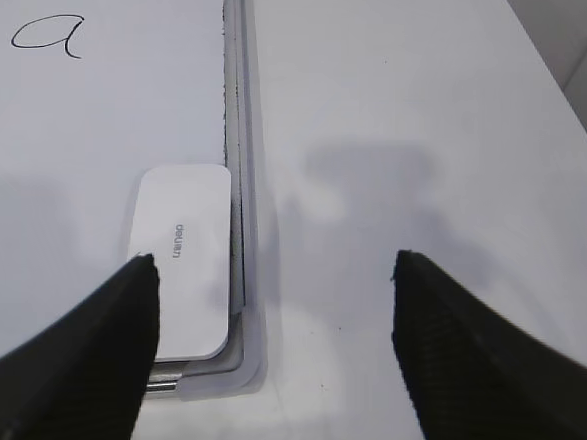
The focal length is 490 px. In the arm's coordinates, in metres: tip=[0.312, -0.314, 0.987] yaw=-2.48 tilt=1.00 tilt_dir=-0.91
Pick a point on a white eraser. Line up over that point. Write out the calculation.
White eraser: at (184, 261)
Where the gripper would land: (269, 410)
Offset right in the picture ≈ -0.050 m
Offset up in the picture ≈ 0.074 m
Picture right, in the arm's axes = (cos(yaw), sin(yaw)) = (cos(-2.48), sin(-2.48)) = (-0.789, -0.614)
Picture up, in the arm's axes = (-sin(yaw), cos(yaw)) = (0.614, -0.789)
Move = offset right × picture right + offset up × picture up = -0.050 × (-0.789, -0.614) + 0.074 × (0.614, -0.789) = (0.085, -0.028) m
Goal = tip + move = (0.312, -0.314) + (0.085, -0.028) = (0.397, -0.342) m
Distance to move = √(0.085² + (-0.028)²) = 0.089 m
Already lined up (within 0.02 m)? 0.089 ≥ 0.02, so no
